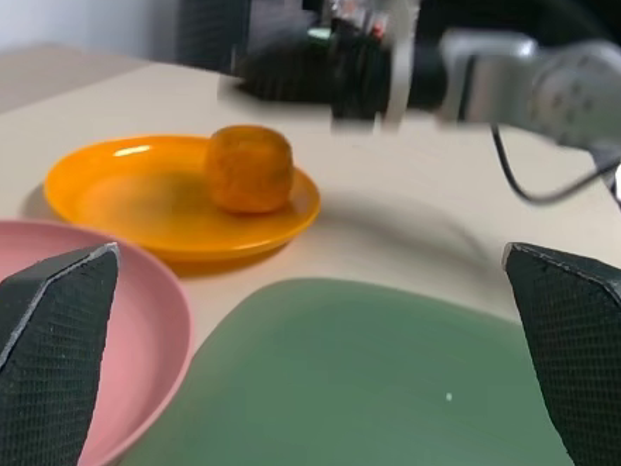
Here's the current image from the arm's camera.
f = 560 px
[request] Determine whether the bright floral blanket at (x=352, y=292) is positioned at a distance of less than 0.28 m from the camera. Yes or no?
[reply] I don't see the bright floral blanket anywhere in the frame.
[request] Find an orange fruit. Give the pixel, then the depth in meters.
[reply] (x=249, y=169), 0.38 m
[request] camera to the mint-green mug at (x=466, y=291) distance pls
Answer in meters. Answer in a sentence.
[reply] There isn't a mint-green mug in this view.
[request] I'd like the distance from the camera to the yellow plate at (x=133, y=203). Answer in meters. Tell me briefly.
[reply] Maybe 0.40 m.
